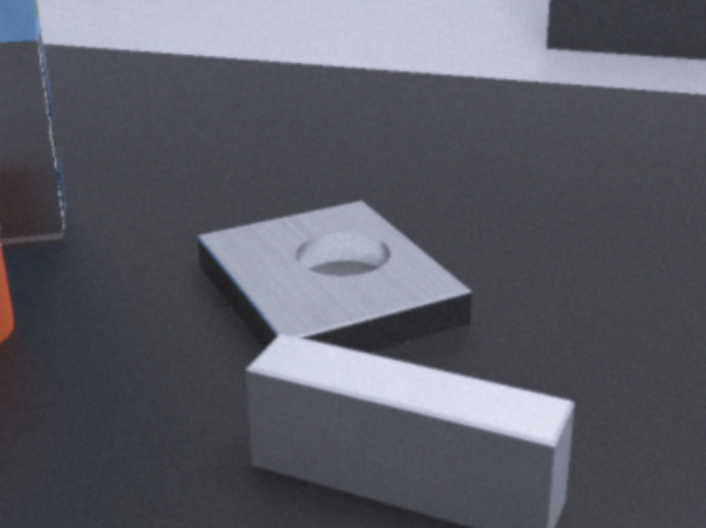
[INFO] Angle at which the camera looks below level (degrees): 28
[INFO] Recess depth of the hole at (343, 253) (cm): 1.0
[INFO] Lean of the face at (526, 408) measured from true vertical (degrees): 90
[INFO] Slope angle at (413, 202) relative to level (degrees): 0
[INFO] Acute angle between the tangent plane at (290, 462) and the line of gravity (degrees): 0
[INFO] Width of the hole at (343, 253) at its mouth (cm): 3.0
